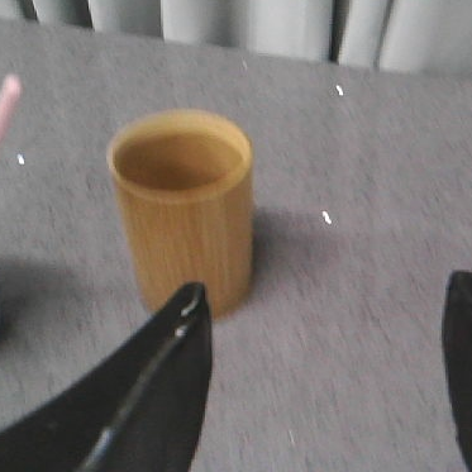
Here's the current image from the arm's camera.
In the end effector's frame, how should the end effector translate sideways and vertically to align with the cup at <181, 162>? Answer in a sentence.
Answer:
Move the gripper 3.9 inches to the left and 3.0 inches down.
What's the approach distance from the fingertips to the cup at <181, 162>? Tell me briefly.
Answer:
10.9 inches ahead.
